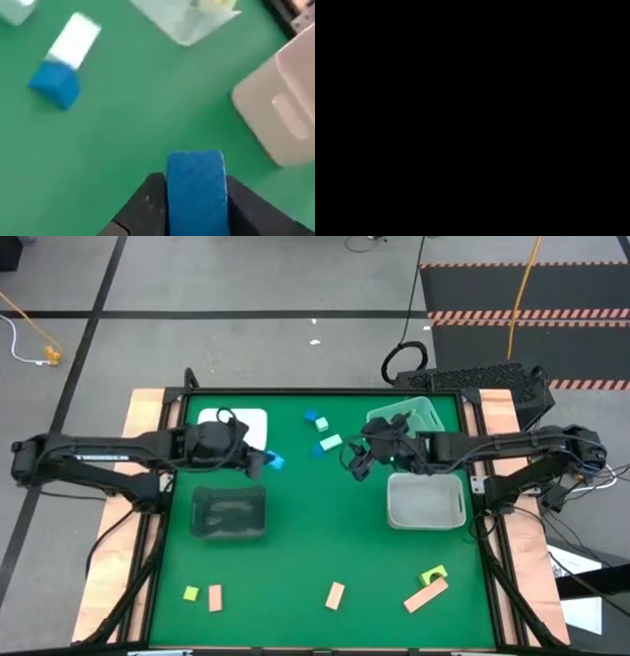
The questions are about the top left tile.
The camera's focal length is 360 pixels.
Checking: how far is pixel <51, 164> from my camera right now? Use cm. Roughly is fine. Approx. 29 centimeters
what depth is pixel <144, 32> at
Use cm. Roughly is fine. Approx. 42 centimeters
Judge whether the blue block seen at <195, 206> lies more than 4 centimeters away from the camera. Yes
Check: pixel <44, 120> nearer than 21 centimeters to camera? No
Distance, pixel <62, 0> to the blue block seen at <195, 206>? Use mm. Approx. 337 millimeters
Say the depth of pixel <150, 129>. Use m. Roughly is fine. Approx. 0.37 meters
